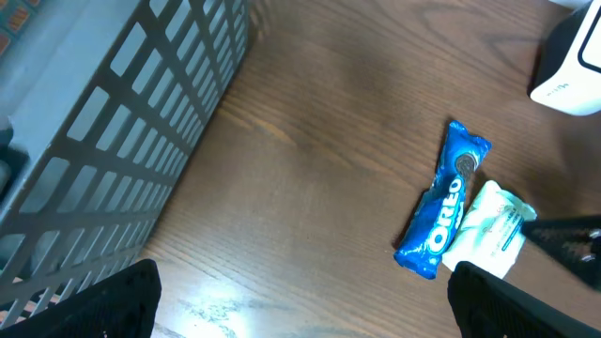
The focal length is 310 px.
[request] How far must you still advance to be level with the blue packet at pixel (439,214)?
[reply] 8.5 inches.
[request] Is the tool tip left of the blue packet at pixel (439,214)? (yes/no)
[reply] Yes.
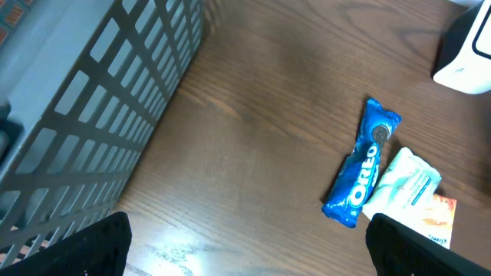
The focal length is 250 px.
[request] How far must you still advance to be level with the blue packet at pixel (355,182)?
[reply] 8.2 inches.
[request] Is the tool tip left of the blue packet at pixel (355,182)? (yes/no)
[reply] Yes.
